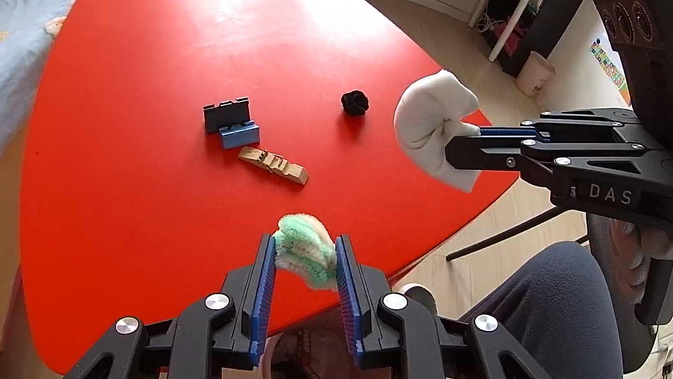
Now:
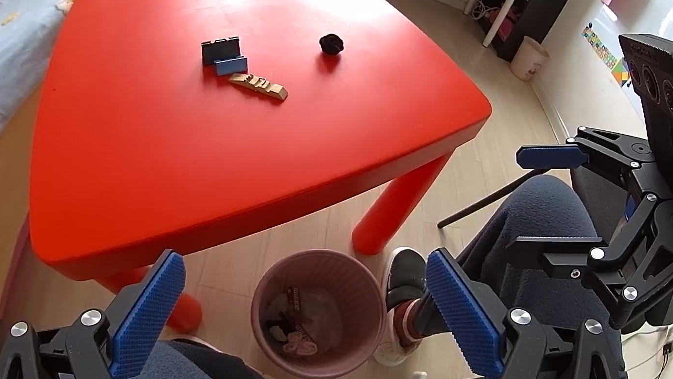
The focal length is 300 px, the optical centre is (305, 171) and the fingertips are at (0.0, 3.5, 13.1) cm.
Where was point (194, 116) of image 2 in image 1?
[198, 208]
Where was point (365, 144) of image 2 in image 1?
[396, 237]
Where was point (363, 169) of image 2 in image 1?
[394, 269]
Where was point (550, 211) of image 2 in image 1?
[573, 290]
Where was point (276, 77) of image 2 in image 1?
[294, 153]
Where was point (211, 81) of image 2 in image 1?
[217, 156]
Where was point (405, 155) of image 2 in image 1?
[436, 246]
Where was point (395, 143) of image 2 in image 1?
[429, 236]
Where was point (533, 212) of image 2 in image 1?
[556, 290]
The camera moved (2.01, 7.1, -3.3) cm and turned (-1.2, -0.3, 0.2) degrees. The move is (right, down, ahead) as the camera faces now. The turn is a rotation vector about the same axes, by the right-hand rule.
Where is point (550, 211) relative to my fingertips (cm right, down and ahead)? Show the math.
In image 1: (573, 290)
Lens distortion: too large to triangulate
Estimated depth: about 22.1 cm
Right of the camera: about 24.2 cm
Down from the camera: about 3.9 cm
Offset = (right, down, depth) - fingertips = (24.2, 3.9, 22.1) - (0.0, 3.5, 13.1) = (24.2, 0.4, 9.0) cm
If I closed now, would that point be between the fingertips? no
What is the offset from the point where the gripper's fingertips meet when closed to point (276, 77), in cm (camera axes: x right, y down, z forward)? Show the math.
In image 1: (294, 153)
Lens distortion: small
Without the rotation = (294, 153) rotated by (1.2, 0.3, -0.2) degrees = (295, 147)
Disparity in y = 147 - 77 = 70 px
Pixels from centre = 147 - 171 = -24 px
Depth = (focal length * move down - pixels from centre * move ahead) / disparity = (300 * 7.1 - (-24) * (-3.3)) / 70 = (2130 - 79.2) / 70 = 2050.8 / 70 = 29.3 cm
Right of the camera: about -3.0 cm
Down from the camera: about -9.6 cm
Offset = (right, down, depth) - fingertips = (-3.0, -9.6, 29.3) - (0.0, 3.5, 13.1) = (-3.0, -13.1, 16.2) cm
If I closed now, would that point be between the fingertips? no
